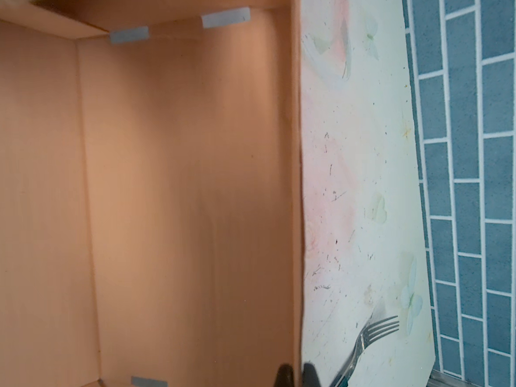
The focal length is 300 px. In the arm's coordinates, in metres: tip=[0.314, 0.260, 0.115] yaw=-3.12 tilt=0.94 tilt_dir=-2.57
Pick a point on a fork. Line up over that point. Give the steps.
Fork: at (380, 328)
Where the gripper would land: (192, 330)
Gap right in the image ~ 0.287 m
Gap up in the image ~ -0.098 m
Image right, in the arm's axes = (cos(yaw), sin(yaw)) = (cos(-3.12), sin(-3.12)) = (-1.000, -0.022)
Image up, in the arm's axes = (-sin(yaw), cos(yaw)) = (0.022, -1.000)
Move = gap right * image right + gap up * image up = 0.287 * (-1.000, -0.022) + (-0.098) * (0.022, -1.000) = (-0.289, 0.092) m
New position = tip + move = (0.314, 0.260) + (-0.289, 0.092) = (0.025, 0.352) m
Distance to move = sqrt((-0.289)**2 + 0.092**2) = 0.303 m
Lined up to begin with (within 0.02 m)? 0.303 >= 0.02, so no
